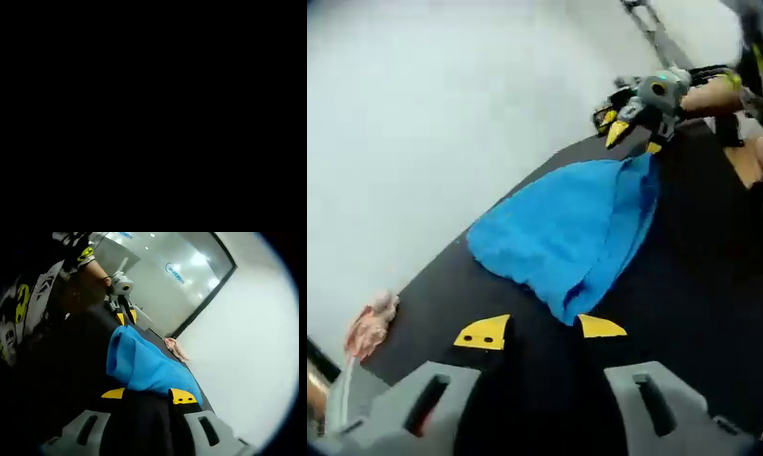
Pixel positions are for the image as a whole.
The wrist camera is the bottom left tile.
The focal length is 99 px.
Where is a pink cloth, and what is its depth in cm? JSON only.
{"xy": [177, 348], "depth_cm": 60.0}
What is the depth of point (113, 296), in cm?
30.3
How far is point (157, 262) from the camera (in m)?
0.637
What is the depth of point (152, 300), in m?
0.820
